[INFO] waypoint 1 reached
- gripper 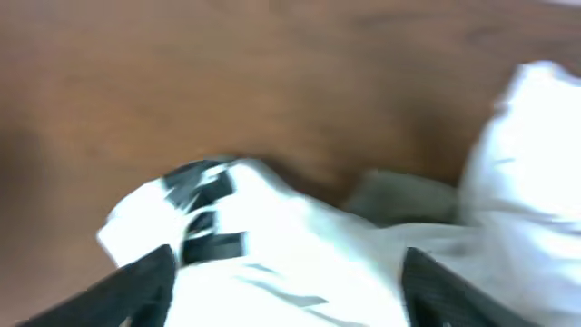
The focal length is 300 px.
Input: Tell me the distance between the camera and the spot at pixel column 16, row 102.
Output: About 335 mm
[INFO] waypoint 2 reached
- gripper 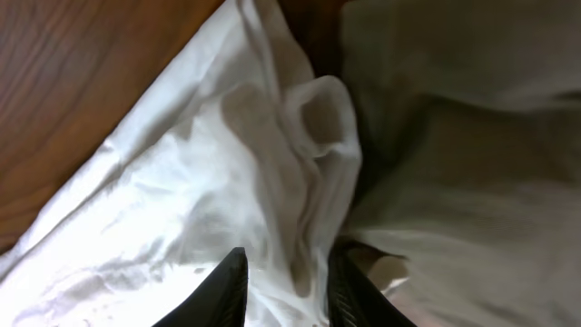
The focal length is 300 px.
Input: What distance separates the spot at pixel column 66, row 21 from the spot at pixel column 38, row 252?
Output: About 177 mm
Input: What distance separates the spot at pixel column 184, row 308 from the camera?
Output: About 58 mm
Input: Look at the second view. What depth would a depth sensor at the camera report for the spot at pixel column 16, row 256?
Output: About 251 mm
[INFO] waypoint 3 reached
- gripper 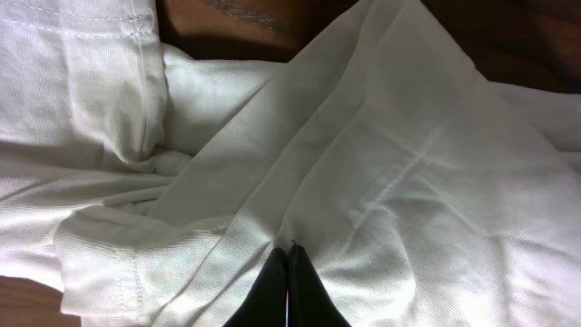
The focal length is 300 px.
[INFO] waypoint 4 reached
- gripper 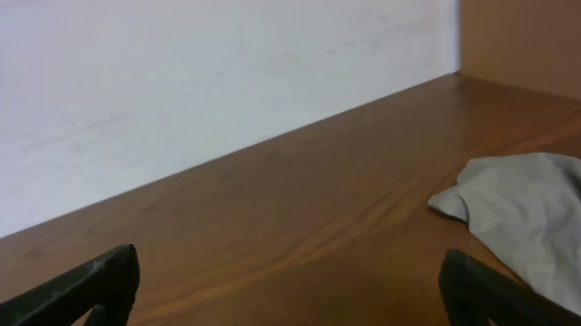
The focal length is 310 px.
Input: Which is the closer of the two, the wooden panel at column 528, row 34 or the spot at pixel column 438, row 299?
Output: The spot at pixel column 438, row 299
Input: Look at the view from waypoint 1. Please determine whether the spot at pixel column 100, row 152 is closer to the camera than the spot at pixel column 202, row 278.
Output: No
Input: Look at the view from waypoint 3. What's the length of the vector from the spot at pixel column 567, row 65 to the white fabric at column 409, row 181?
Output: About 78 mm
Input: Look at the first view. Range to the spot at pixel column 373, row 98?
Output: About 326 mm
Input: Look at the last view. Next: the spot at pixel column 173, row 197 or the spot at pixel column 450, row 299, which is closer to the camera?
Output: The spot at pixel column 450, row 299
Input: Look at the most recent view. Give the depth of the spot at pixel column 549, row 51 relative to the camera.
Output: About 483 mm
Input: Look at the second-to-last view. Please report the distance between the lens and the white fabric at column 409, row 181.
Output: About 101 mm
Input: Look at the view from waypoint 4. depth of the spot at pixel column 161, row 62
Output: About 516 mm
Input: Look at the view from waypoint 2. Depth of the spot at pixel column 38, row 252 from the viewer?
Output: About 224 mm
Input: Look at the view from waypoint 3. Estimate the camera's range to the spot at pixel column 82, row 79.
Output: About 106 mm
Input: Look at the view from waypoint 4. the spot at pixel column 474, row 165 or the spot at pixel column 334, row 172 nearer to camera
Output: The spot at pixel column 474, row 165
